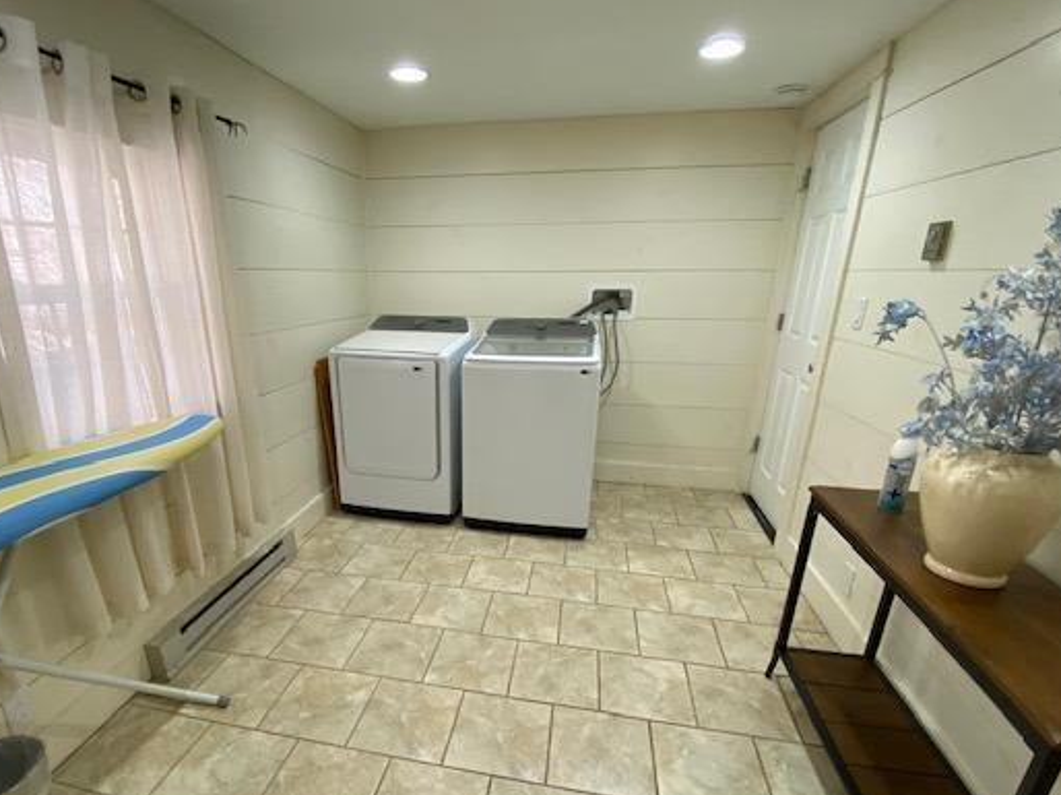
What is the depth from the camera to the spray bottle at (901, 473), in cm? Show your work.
Opposite edges: (909, 435), (887, 511)
True size parallel to the image plane ~ 20.9 cm
Apparent size = sqrt((909 - 887)**2 + (511 - 435)**2) = 79 px
Focal length ~ 540 px
Depth = focal length * true size / apparent size = 540 * 20.9 / 79 = 142.9 cm
